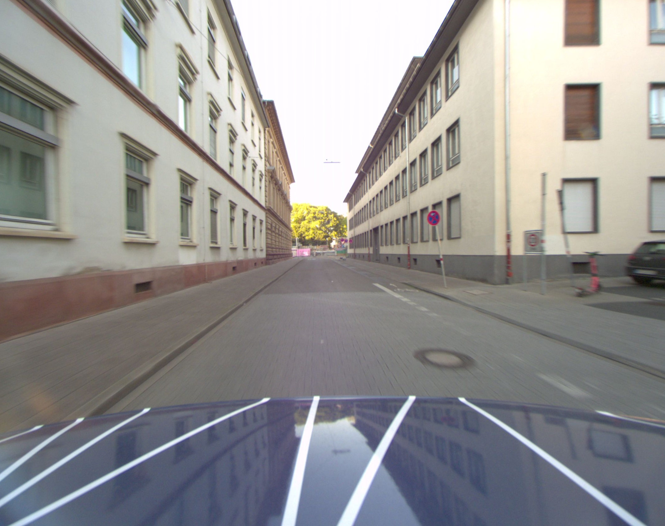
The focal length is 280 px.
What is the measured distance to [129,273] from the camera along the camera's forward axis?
7125 millimetres

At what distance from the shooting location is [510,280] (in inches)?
425

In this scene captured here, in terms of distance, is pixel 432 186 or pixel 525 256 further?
pixel 432 186

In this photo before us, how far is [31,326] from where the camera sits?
14.7 ft

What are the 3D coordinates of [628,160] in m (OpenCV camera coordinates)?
(10.85, -3.77, 10.95)

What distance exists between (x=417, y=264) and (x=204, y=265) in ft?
43.3

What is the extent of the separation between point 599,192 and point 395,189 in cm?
1400

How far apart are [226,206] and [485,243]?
496 inches

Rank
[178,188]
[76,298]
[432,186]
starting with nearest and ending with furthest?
[76,298] → [178,188] → [432,186]

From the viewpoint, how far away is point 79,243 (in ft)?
18.1

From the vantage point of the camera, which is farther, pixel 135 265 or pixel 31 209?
pixel 135 265

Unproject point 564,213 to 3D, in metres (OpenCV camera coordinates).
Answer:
(8.57, -1.85, 10.96)

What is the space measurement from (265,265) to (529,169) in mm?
21389

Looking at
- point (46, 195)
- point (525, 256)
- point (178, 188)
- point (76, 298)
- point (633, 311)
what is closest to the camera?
point (46, 195)

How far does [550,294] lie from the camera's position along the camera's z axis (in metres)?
9.35

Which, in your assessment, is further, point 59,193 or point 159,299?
point 159,299

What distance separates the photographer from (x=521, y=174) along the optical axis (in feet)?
35.2

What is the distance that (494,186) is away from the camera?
1077 centimetres

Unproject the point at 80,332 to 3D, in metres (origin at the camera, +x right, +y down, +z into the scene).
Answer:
(-4.77, 1.31, 5.12)

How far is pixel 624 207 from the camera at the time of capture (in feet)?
36.2

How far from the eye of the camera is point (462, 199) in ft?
42.6

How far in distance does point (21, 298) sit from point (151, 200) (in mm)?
5116

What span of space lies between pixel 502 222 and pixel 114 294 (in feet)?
40.7
